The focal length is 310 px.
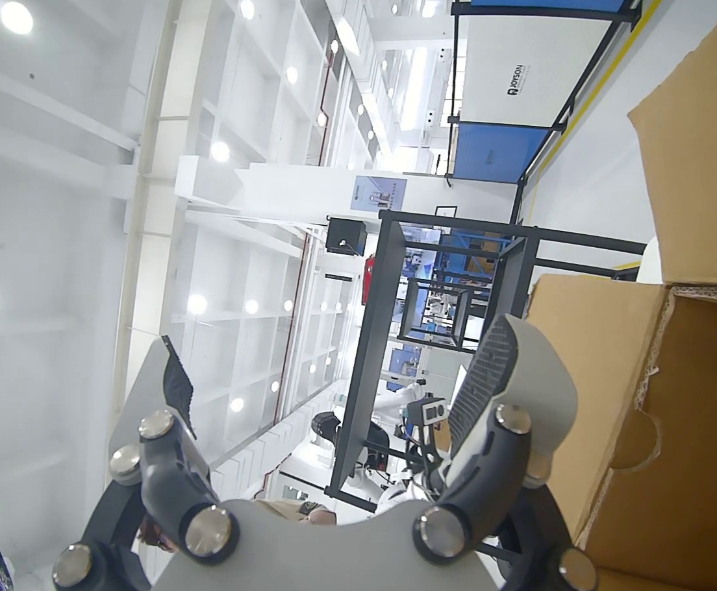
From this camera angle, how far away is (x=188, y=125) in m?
3.358

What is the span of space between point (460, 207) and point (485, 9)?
2197mm

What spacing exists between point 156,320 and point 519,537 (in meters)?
4.296

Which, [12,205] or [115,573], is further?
[12,205]

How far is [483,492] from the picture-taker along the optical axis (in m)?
0.068

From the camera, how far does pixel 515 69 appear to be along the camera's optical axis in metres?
2.507

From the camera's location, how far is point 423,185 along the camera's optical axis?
13.533ft

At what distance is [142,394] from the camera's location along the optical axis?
88 millimetres

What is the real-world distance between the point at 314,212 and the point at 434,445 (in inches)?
151.44

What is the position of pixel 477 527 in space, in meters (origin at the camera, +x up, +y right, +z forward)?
(-0.048, 0.024, 0.063)

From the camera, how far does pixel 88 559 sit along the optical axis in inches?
2.26

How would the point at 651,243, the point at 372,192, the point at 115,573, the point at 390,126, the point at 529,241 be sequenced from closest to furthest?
the point at 115,573 < the point at 651,243 < the point at 529,241 < the point at 372,192 < the point at 390,126

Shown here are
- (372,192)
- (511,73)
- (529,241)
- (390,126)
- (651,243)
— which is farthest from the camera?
(390,126)

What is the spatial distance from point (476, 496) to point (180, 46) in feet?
15.515

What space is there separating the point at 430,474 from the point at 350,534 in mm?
446

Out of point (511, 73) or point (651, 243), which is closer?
point (651, 243)

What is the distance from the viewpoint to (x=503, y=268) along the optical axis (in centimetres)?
101.4

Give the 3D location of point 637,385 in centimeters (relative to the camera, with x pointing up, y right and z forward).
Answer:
(-6.6, 20.2, 22.9)

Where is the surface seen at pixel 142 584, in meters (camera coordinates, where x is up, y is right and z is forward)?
(-0.063, -0.047, 0.060)

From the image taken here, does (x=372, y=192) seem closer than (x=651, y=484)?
No

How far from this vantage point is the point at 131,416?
8.4 centimetres

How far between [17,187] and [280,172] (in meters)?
2.757

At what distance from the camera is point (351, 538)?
0.060m
